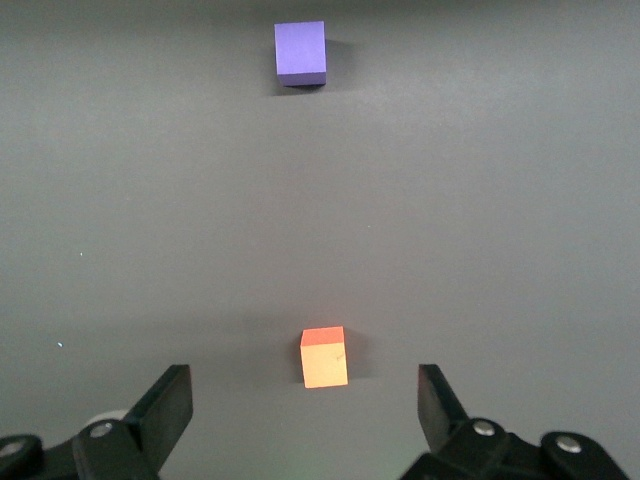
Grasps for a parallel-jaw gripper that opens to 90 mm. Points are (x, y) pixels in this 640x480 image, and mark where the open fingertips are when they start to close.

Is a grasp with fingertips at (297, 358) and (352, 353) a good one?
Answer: Yes

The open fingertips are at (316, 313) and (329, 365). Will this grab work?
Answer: No

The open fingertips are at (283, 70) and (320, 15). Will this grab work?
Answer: No

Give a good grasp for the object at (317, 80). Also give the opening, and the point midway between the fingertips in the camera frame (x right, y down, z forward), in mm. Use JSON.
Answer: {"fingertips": [[271, 58], [333, 55]], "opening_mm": 80, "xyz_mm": [-26, -240, 501]}

